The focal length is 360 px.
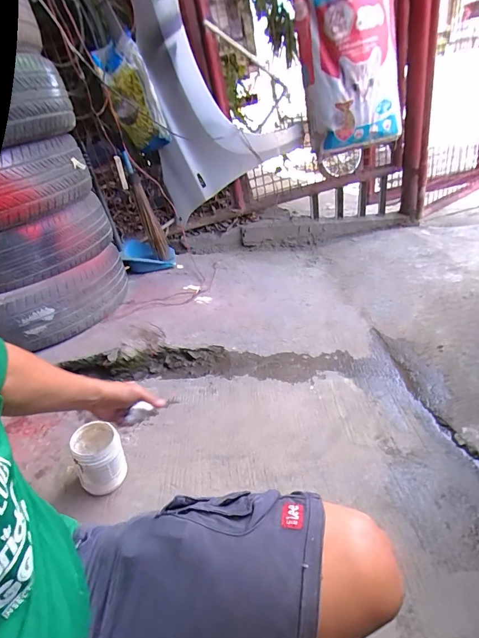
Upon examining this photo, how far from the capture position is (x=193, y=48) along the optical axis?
5.486ft

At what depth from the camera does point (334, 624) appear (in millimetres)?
319

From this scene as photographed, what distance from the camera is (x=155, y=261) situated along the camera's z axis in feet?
5.821

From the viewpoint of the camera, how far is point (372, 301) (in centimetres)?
155.6

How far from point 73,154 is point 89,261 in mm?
388

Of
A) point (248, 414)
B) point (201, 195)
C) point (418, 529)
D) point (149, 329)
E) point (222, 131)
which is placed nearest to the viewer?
point (418, 529)

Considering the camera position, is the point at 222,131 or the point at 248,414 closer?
the point at 248,414

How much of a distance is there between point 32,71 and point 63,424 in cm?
105.9

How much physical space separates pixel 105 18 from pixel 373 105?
1.225 m

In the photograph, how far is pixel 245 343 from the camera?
130.4 cm

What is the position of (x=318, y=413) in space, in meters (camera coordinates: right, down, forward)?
(0.220, 0.268, 1.018)

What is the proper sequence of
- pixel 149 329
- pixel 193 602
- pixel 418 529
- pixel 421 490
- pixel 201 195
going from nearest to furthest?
1. pixel 193 602
2. pixel 418 529
3. pixel 421 490
4. pixel 149 329
5. pixel 201 195

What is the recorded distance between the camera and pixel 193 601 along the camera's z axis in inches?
13.35

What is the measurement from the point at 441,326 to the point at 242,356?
2.450 feet

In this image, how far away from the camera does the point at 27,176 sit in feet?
3.970

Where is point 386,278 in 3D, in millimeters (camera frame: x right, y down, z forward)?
(675, -181, 1695)

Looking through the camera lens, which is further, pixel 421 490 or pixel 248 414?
pixel 248 414

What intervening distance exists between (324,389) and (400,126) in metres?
1.512

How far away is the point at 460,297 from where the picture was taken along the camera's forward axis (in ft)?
4.831

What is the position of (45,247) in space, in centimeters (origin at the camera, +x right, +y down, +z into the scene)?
(-68.9, -25.1, 129.4)

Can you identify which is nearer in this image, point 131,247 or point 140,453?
point 140,453

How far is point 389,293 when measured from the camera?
157.6 centimetres

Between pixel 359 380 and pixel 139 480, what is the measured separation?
71.2cm
